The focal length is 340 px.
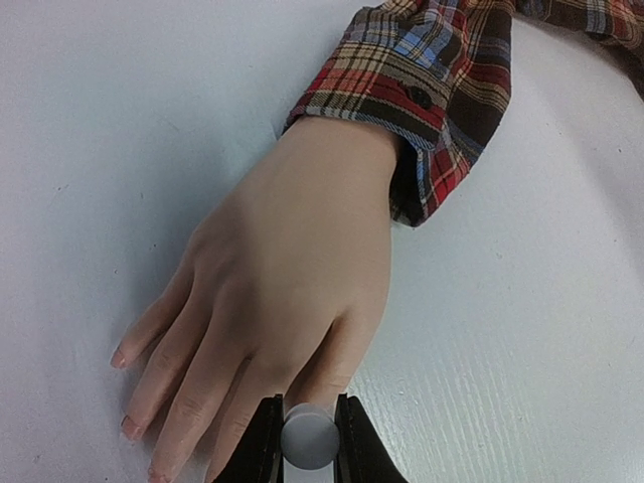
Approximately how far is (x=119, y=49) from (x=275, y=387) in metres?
0.248

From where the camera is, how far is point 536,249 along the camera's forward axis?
175 millimetres

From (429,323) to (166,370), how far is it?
0.398 feet

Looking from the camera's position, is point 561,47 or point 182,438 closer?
point 182,438

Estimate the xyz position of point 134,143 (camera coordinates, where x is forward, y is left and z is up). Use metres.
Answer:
(0.176, 0.104, 0.053)

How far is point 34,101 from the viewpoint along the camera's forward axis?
18.3cm

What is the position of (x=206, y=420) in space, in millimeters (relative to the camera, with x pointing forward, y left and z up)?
(117, 42, -73)

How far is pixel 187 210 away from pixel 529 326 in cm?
19.4

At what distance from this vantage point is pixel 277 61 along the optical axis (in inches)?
7.96

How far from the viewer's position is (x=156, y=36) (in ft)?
0.676

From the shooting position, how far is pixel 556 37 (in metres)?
0.256

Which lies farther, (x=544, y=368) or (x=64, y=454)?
(x=544, y=368)

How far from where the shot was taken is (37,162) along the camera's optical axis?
16.8cm

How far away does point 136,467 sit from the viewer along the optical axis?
12.2 cm

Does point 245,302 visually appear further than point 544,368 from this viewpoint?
No

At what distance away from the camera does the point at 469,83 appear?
207 millimetres

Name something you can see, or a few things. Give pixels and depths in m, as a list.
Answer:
- round white cap (309, 433): 0.071 m

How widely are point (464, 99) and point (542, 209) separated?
8.8 centimetres
